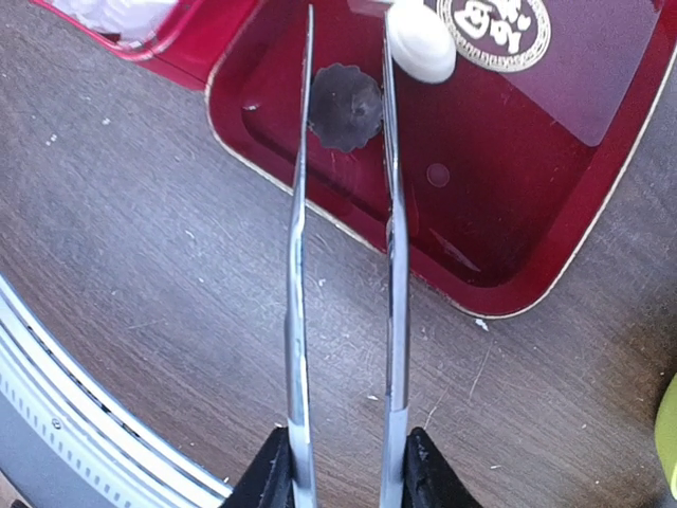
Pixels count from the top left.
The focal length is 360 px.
- How far away from the viewer does the spot at [533, 228] sit?
[A] 9.5 centimetres
[B] 6.3 centimetres
[C] 21.8 centimetres
[D] 14.4 centimetres
- D
- Determine whether the spot at [559, 479] or the spot at [83, 486] is closer to the camera.
[A] the spot at [559, 479]
[B] the spot at [83, 486]
- A
- Find the distance between the spot at [568, 25] and the camera.
[A] 18.0 centimetres
[B] 12.5 centimetres
[C] 26.1 centimetres
- B
- Compute the depth of the spot at [487, 158] in camera coordinates.
[A] 30.2 centimetres
[B] 9.8 centimetres
[C] 14.2 centimetres
[D] 20.7 centimetres
- C
